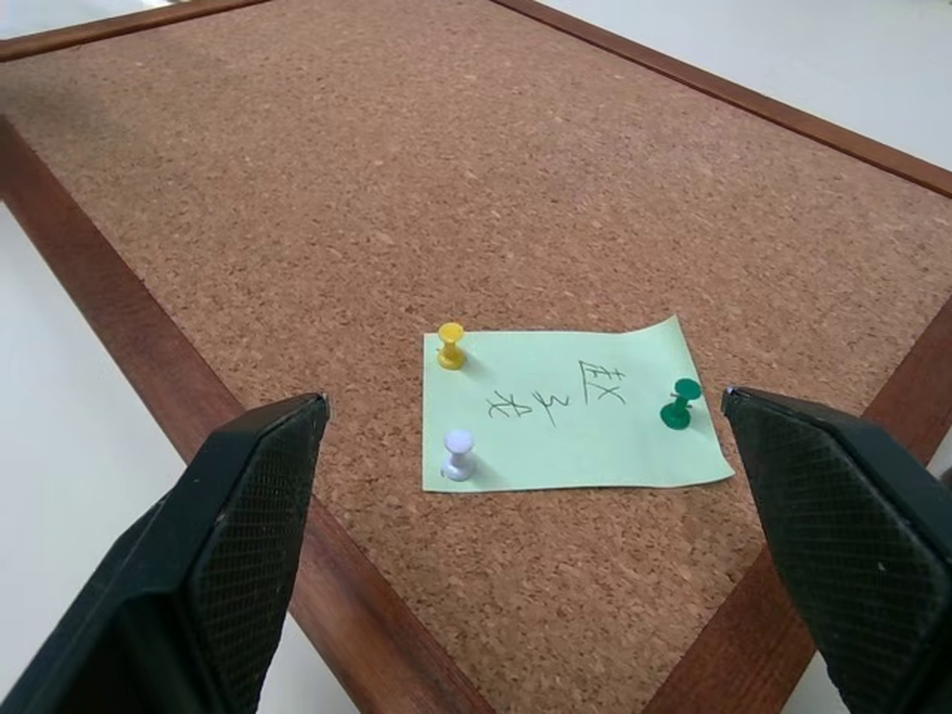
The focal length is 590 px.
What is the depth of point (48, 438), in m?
0.15
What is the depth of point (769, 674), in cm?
11.4
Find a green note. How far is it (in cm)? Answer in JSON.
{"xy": [571, 420], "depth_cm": 15.2}
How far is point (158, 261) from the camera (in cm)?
18.5
